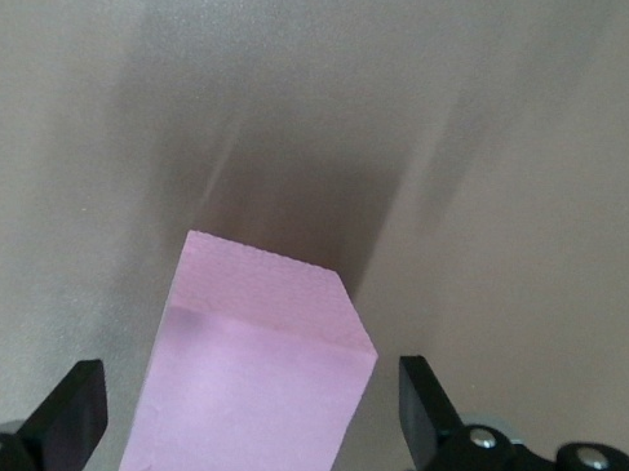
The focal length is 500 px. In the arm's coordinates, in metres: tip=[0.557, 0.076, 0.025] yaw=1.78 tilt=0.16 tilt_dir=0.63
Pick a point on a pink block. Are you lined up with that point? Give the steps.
Pink block: at (262, 361)
Going straight down, the gripper lands at: (254, 364)
Gap right in the image ≈ 0.003 m
Gap up in the image ≈ 0.023 m
Image right, in the arm's axes = (cos(yaw), sin(yaw)) = (cos(1.78), sin(1.78)) = (-0.208, 0.978)
Image up, in the arm's axes = (-sin(yaw), cos(yaw)) = (-0.978, -0.208)
Move = gap right × image right + gap up × image up = 0.003 × (-0.208, 0.978) + 0.023 × (-0.978, -0.208) = (-0.023, -0.002) m
Goal = tip + move = (0.557, 0.076) + (-0.023, -0.002) = (0.534, 0.074) m
Distance to move = √((-0.023)² + (-0.002)²) = 0.023 m
Lined up (within 0.02 m)? 0.023 ≥ 0.02, so no
